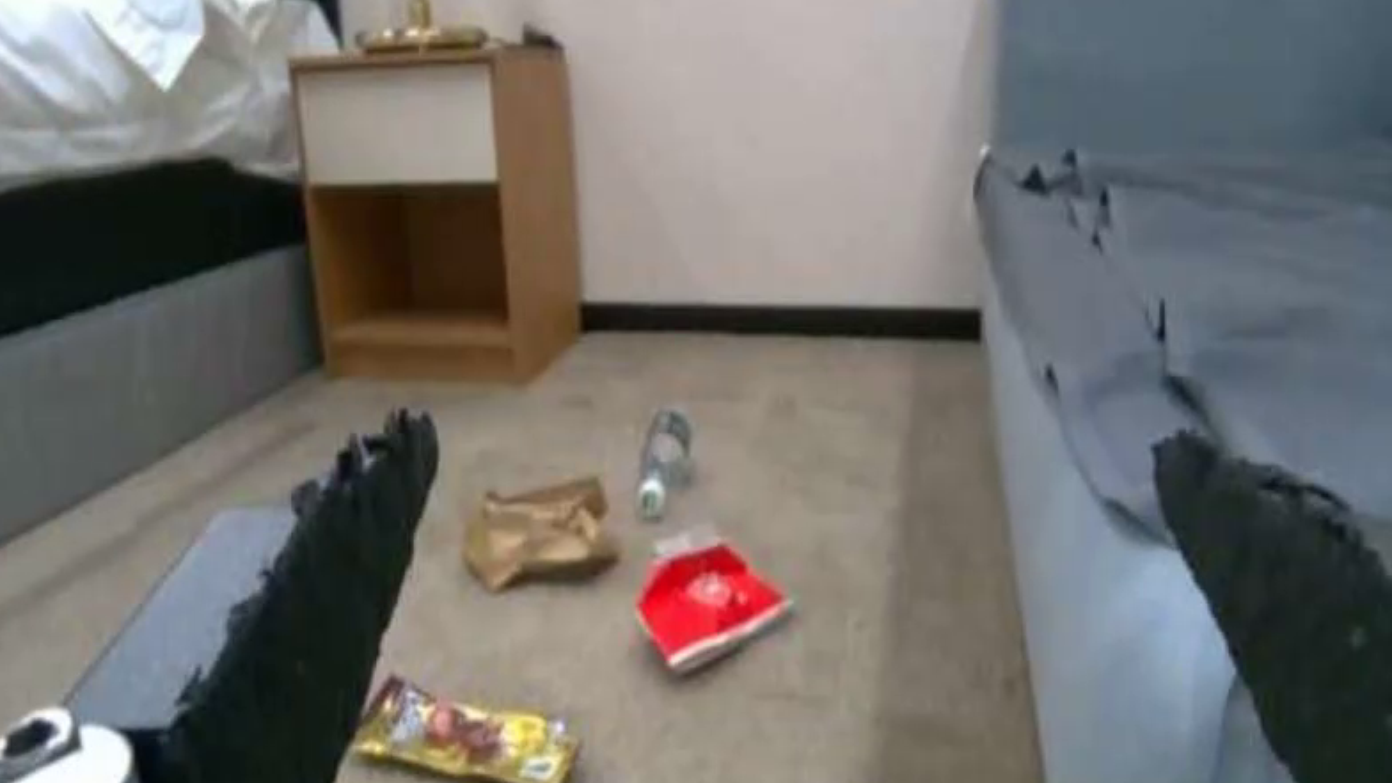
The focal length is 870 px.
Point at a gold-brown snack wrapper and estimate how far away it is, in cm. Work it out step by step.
Position in the image: (537, 533)
Edges: (464, 546), (601, 525)
Size in pixels = sqrt((601 - 464)**2 + (546 - 525)**2) = 139 px
Real size ~ 16.2 cm
Distance = focal length * real size / size in pixels = 870 * 16.2 / 139 = 101.4 cm
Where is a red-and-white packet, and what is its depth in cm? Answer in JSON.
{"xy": [702, 604], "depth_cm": 85.3}
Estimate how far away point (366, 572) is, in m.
0.104
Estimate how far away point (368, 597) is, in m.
0.105
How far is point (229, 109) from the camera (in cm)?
137.7
